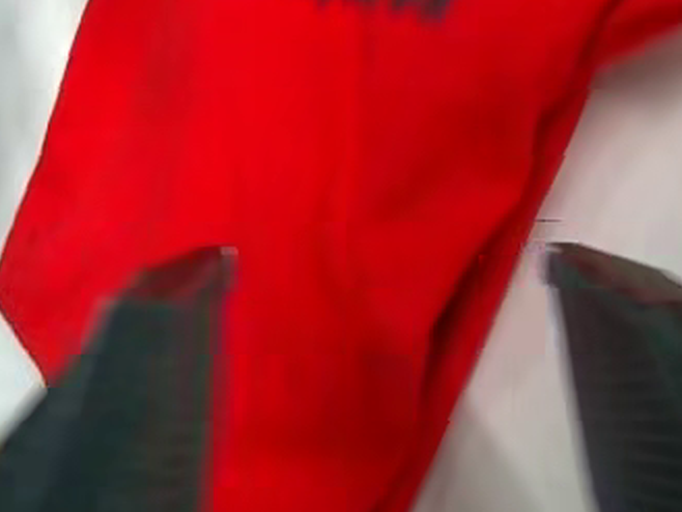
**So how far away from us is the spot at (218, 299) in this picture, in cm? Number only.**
9.1

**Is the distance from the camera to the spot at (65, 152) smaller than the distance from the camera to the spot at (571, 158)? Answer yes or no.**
no

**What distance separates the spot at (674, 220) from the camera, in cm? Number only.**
12.0

